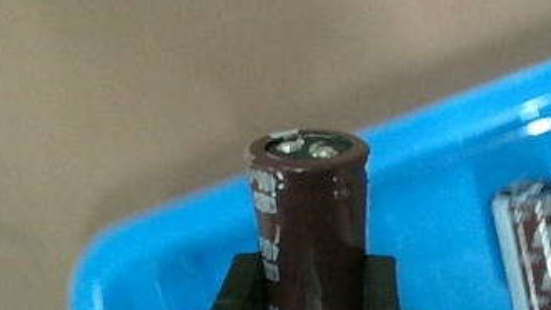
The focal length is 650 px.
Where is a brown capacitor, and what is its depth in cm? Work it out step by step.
Pixel: (310, 265)
Opposite edges: (263, 267), (363, 267)
Size in the image = 363 − 263 = 100 px
Physical size ≈ 2.3 cm
Depth = focal length × physical size ÷ size in the image = 650 × 2.3 ÷ 100 = 14.9 cm
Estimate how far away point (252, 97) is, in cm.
27.3
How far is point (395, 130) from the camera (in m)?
0.233
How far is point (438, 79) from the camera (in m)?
0.264
